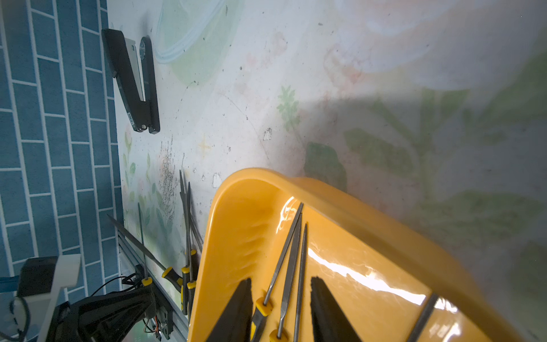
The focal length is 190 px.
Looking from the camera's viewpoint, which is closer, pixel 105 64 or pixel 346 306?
pixel 346 306

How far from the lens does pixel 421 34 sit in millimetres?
107

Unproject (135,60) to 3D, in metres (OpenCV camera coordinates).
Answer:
(-0.233, -0.181, 0.321)

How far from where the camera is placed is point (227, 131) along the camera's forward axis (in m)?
0.221

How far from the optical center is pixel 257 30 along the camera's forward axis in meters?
0.180

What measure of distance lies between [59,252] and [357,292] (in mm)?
756

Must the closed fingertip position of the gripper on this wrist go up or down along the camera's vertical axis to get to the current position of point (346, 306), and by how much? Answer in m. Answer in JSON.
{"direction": "down", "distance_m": 0.040}

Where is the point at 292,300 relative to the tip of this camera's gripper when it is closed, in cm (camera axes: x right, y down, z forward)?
(1.5, 5.3, 7.7)

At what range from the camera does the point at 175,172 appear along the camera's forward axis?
31.6cm

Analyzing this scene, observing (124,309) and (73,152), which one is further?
(73,152)

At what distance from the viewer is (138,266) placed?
1.574ft

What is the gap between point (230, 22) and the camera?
0.663 feet

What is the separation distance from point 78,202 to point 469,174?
78.5 centimetres

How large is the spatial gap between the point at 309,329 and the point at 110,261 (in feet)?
2.367

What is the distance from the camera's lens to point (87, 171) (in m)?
0.540

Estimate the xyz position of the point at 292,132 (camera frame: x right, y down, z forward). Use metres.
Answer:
(0.015, -0.035, 0.165)

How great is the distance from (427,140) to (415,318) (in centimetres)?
9.9

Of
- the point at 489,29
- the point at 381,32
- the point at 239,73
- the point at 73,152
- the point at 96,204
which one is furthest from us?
the point at 96,204

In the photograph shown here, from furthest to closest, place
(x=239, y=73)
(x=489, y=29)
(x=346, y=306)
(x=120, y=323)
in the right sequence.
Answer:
(x=120, y=323) → (x=239, y=73) → (x=346, y=306) → (x=489, y=29)

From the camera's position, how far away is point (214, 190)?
0.249 metres

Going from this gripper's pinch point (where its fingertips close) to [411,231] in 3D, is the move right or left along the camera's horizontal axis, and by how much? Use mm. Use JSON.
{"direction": "right", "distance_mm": 78}

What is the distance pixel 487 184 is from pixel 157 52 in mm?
421

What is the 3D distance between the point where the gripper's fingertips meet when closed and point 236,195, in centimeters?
6.0

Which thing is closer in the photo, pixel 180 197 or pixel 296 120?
pixel 296 120

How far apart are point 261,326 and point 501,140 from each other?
22.1cm

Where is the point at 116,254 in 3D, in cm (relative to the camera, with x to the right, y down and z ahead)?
(-51.3, 23.4, 62.0)

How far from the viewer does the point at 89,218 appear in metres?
0.557
